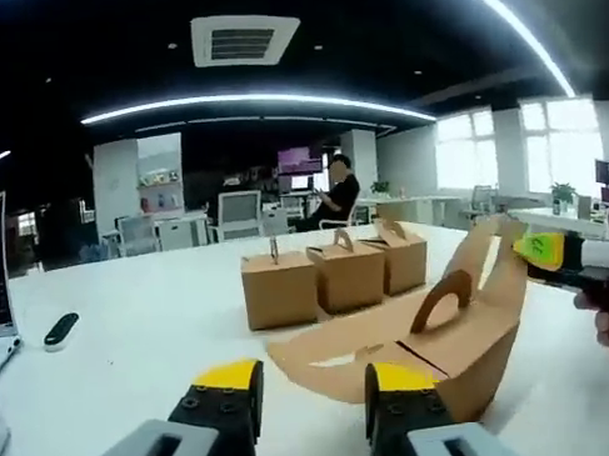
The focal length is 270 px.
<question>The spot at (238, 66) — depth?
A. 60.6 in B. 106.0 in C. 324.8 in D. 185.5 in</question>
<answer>B</answer>
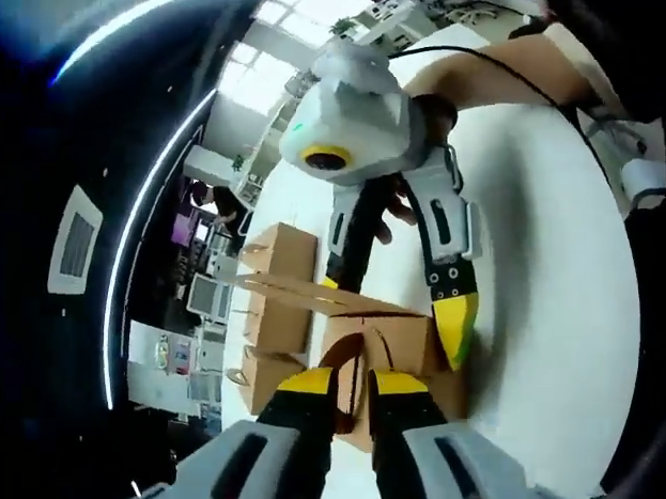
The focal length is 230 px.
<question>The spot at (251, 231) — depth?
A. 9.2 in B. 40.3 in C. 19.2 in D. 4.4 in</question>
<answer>B</answer>
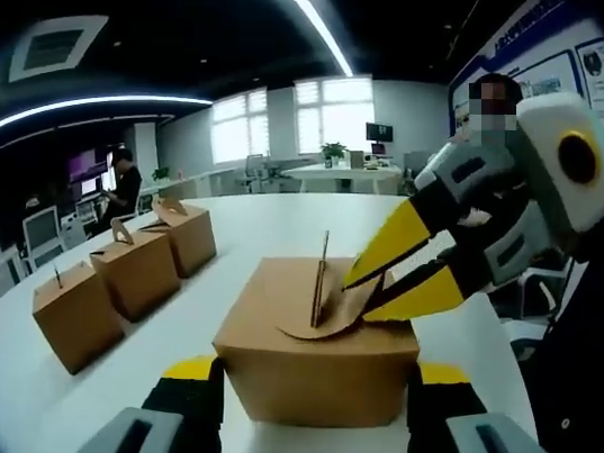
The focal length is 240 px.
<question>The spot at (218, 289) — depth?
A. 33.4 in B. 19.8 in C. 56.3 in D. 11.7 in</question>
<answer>D</answer>
